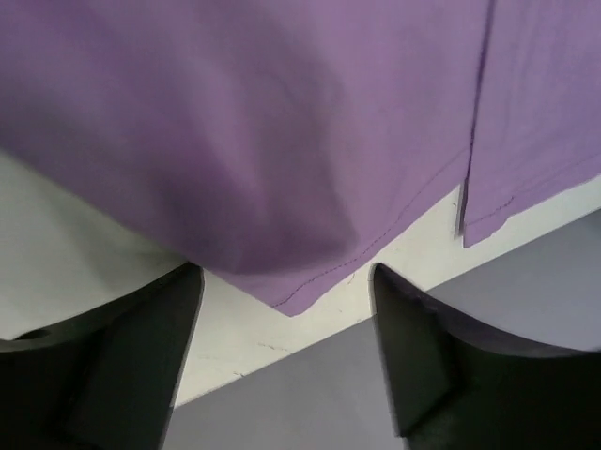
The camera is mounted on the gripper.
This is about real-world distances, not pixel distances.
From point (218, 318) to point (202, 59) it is 12 cm.
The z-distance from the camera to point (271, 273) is 17 cm.
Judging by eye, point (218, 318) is 18 cm from the camera.
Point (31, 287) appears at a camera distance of 13 cm.
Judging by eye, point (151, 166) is 11 cm from the camera.
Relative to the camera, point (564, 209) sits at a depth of 24 cm.
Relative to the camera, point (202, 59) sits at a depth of 10 cm.
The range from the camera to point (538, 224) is 24 cm.
